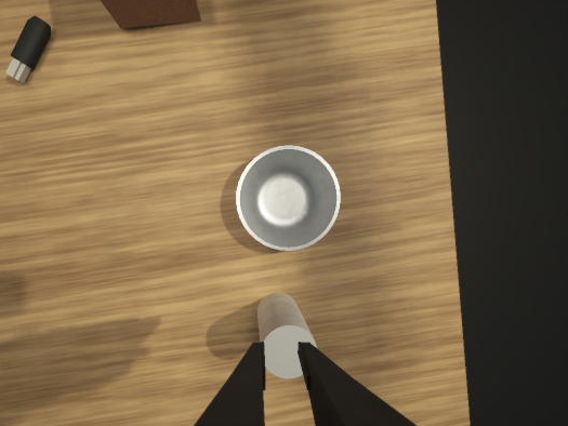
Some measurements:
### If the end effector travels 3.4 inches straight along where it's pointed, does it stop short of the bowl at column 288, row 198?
Yes

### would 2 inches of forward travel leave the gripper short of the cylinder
Yes

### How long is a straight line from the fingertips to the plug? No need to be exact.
12 inches

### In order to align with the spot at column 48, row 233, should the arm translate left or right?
Left

